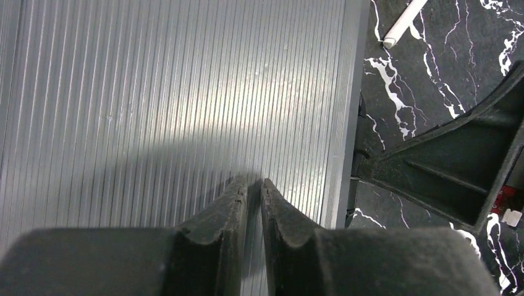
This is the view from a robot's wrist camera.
In the approach direction, what's the distance between the fingertips and the white stick in centimeters? Number only.
19.3
Please say if the white stick is on the left or right of the tool.
right
